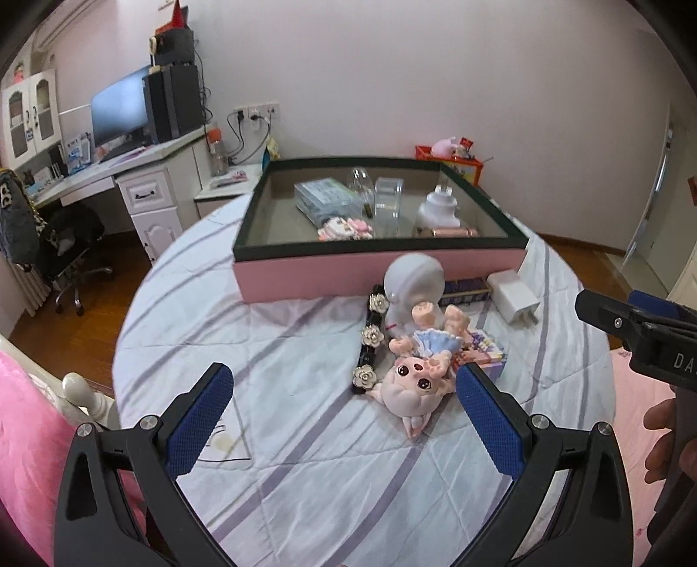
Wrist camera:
Q1. How much is the distance from the white charger at <514, 300> to the pink pig toy at <412, 387> in cm?
A1. ~14.1 centimetres.

Q2. Which sits closer to the camera, the pink pig toy at <412, 387> or the white charger at <514, 300>, in this frame?
A2. The pink pig toy.

Q3. Compute the depth of the black flower strip at <370, 344> in camera coordinates. (in cm)
A3. ~18.3 centimetres.

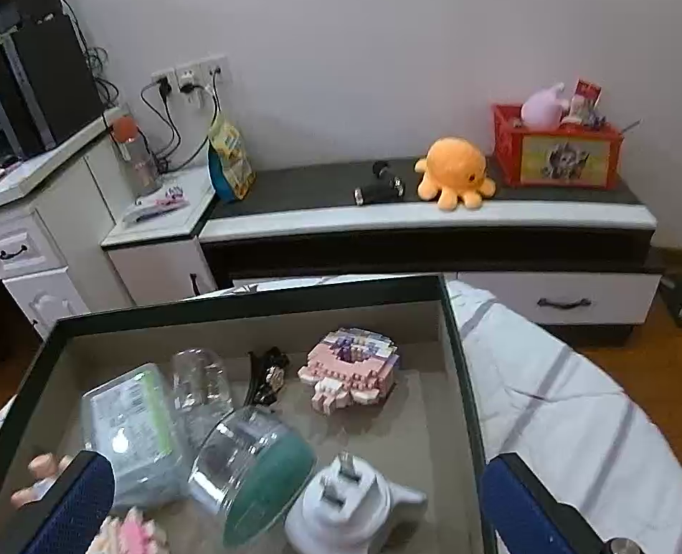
Q4. How much is the distance from the green lid at <257, 465> to the white plug at <351, 519> in cm?
A4. ~5.1 centimetres.

Q5. Which sits closer to the camera, the striped white cover at <576, 408> or point <239, 378>, in this frame?
A5. The striped white cover at <576, 408>.

Q6. Compute the depth of the green lid at <257, 465> in camera coordinates. (in cm)
A6. ~18.2 centimetres.

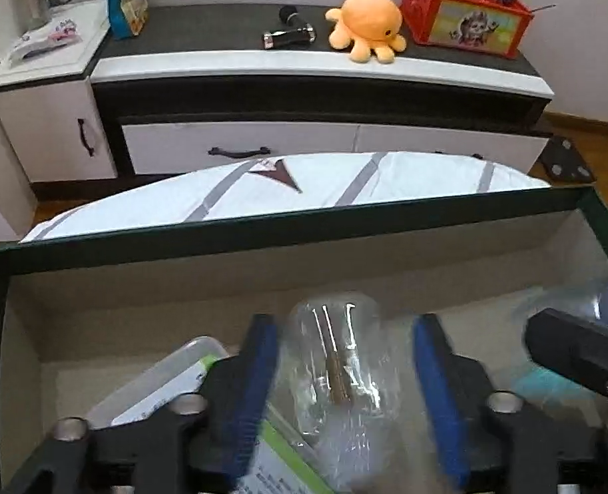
Q7. How much is the distance from point <299, 82> to the green box at <285, 228> in cm?
A7. ~79.1 centimetres.

Q8. Which sits closer to the camera, the green box at <285, 228> or point <275, 30>, in this frame?
A8. The green box at <285, 228>.

Q9. Compute the depth of point <343, 379> in camera coordinates. (in cm)
A9. ~12.5 centimetres.

